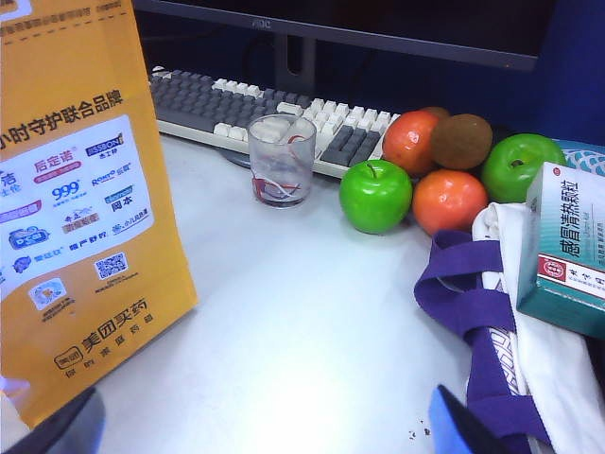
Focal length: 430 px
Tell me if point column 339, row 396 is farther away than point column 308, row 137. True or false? false
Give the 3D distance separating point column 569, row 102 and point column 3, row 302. ~63.0 cm
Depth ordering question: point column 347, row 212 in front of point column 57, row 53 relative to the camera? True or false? false
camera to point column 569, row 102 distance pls ~55.5 cm
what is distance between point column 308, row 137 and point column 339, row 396 ~28.8 cm
